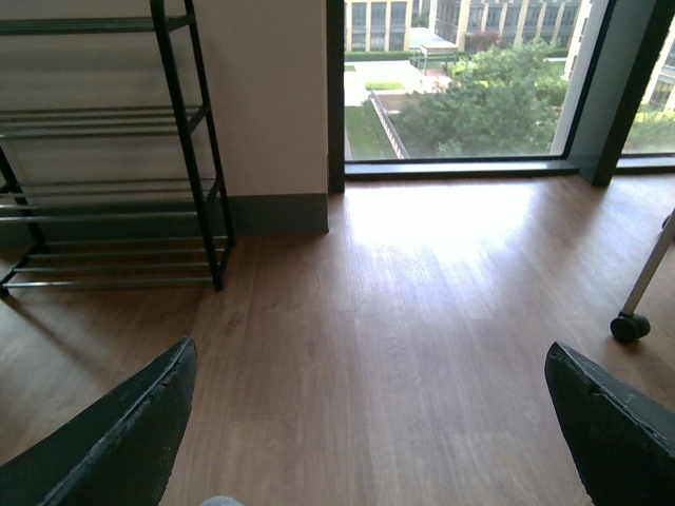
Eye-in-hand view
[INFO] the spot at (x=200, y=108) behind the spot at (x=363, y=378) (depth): 0.146 metres
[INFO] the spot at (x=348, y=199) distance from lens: 1.306 metres
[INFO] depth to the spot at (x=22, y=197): 1.003 metres
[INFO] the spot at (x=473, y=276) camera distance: 0.973 metres
